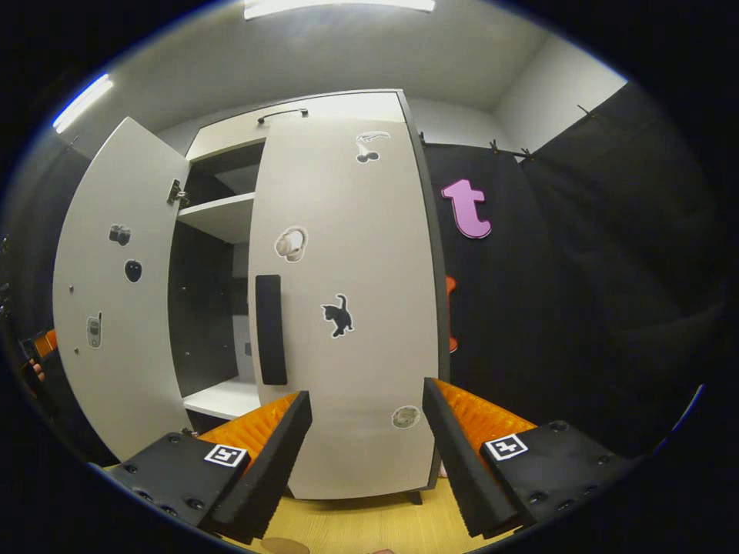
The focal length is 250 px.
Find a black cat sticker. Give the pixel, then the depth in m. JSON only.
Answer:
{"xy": [338, 315], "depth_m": 0.331}

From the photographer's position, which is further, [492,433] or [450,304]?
[450,304]

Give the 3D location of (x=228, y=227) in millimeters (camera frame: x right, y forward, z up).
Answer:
(-343, 519, 140)

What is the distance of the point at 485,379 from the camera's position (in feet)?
2.523

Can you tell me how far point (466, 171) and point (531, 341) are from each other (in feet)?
2.743

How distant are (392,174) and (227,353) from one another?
661 millimetres

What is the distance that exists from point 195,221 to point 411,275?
0.486 meters

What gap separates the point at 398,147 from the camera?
38.0cm

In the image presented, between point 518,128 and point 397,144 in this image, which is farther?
point 518,128

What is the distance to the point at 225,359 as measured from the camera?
57.3 centimetres

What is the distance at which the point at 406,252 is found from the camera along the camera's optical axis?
1.127 ft

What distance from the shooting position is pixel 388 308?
0.330 m

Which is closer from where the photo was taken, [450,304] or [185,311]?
[185,311]

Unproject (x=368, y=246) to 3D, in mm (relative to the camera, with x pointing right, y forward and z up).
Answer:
(-1, 347, 49)

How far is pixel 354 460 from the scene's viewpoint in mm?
287

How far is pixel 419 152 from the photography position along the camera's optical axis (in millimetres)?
377

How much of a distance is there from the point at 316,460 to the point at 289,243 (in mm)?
406

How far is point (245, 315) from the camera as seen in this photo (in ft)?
2.108
